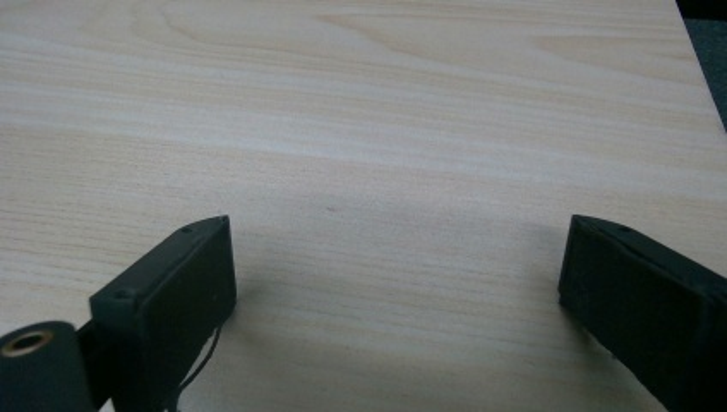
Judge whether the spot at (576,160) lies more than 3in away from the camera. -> yes
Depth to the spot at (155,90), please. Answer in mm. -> 139mm
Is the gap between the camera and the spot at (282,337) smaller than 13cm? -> yes
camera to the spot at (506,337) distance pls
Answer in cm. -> 9.5cm
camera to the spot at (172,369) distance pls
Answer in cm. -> 6.1cm
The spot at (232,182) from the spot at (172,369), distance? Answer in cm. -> 6.8cm
